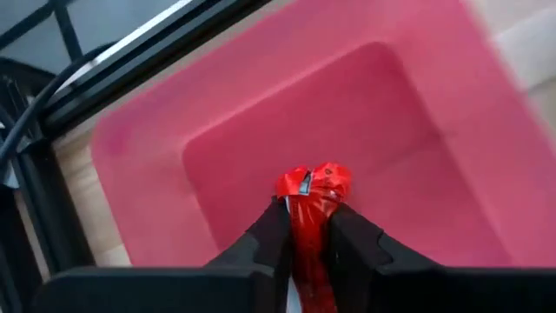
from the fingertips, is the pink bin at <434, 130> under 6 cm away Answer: No
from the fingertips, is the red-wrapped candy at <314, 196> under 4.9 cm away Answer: Yes
